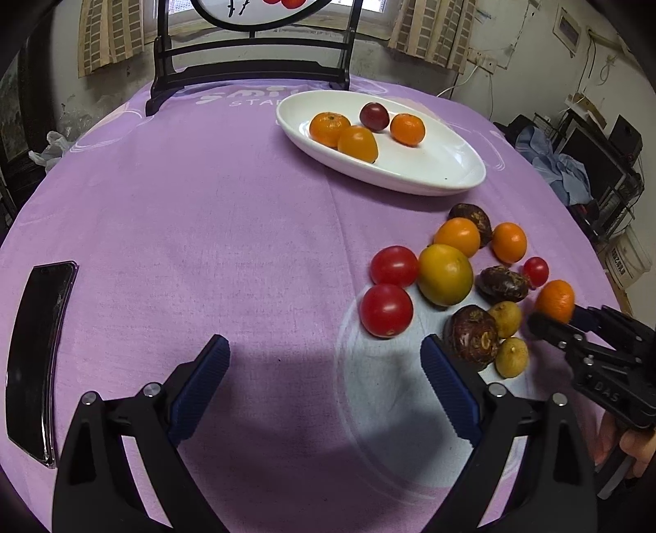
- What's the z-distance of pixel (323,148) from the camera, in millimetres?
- about 182 mm
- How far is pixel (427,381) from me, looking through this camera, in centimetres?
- about 13 cm
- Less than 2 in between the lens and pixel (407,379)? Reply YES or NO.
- NO
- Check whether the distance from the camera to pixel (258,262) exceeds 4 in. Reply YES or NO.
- YES
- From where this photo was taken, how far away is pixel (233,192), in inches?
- about 7 in
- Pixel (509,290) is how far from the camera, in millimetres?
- about 141 mm
